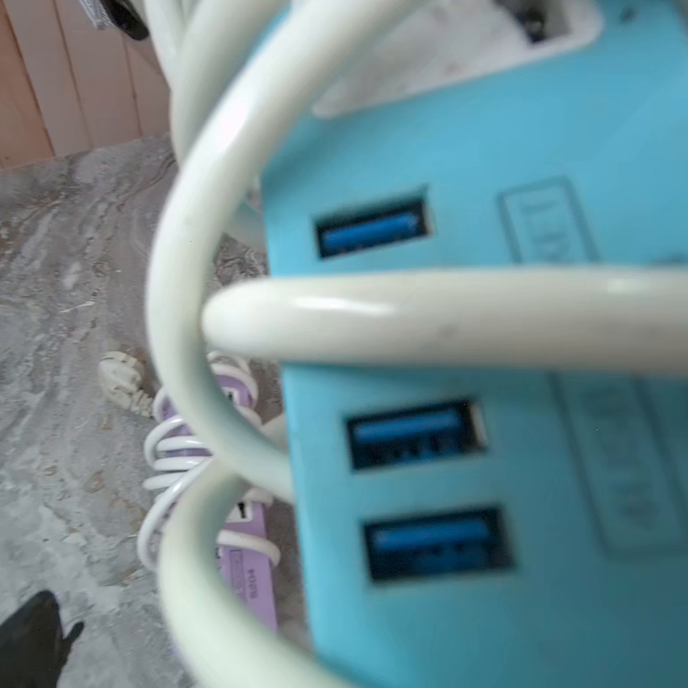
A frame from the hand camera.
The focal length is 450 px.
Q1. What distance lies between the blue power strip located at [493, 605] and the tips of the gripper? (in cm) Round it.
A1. Something like 7 cm.

